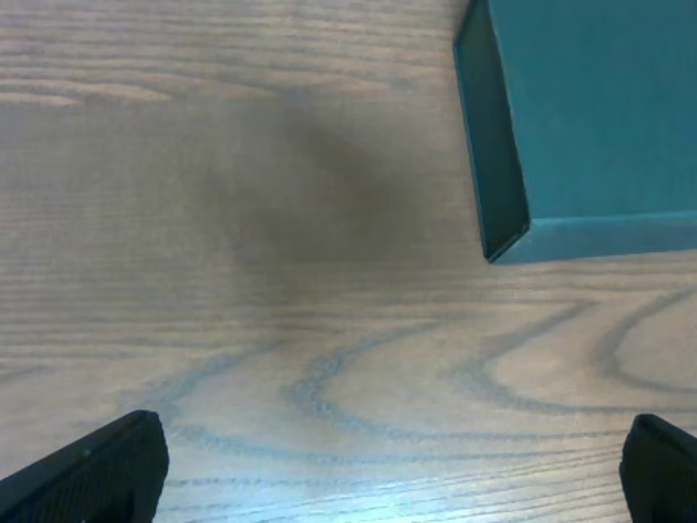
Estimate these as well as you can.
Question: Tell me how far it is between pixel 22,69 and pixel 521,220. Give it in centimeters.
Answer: About 35.5 cm, straight-line.

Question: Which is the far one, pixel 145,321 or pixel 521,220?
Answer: I think pixel 145,321.

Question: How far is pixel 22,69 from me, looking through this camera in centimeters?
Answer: About 36.4 cm from the camera.

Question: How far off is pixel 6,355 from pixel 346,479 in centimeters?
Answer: Close to 21.8 cm.

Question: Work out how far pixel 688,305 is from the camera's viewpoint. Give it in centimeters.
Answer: Looks like 34.1 cm.

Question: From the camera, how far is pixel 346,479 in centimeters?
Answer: Estimated at 30.3 cm.

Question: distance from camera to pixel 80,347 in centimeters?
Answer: 31.8 cm, roughly.

